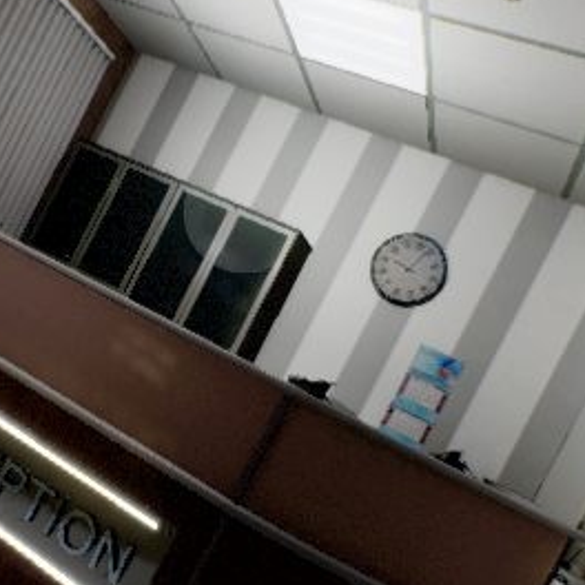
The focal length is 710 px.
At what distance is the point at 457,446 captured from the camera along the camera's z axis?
215 inches

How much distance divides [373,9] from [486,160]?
178 centimetres

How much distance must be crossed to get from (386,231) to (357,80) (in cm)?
125

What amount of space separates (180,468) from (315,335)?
354cm

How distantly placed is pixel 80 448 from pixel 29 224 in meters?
4.43

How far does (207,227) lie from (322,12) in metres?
1.85

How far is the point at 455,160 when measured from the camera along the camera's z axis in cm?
587

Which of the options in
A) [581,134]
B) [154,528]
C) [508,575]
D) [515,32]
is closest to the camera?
[154,528]

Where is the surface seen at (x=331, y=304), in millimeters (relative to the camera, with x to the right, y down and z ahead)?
(268, 106, 5882)

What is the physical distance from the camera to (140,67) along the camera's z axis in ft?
22.1

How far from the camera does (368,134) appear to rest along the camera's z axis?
6.12 m

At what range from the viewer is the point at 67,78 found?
5806mm

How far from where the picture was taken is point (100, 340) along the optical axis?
2.52m

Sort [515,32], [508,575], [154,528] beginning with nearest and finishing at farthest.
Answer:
1. [154,528]
2. [508,575]
3. [515,32]

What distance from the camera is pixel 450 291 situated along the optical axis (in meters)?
5.72

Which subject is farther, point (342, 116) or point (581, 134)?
point (342, 116)

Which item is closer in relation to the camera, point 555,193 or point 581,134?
point 581,134

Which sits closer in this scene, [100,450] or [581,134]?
[100,450]

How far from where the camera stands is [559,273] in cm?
560

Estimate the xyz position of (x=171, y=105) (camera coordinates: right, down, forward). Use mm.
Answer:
(-1164, -1741, 6578)

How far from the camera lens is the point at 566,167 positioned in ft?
16.8

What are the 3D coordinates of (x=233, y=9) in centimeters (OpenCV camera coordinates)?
(-45, -196, 500)

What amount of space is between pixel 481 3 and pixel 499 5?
0.29ft
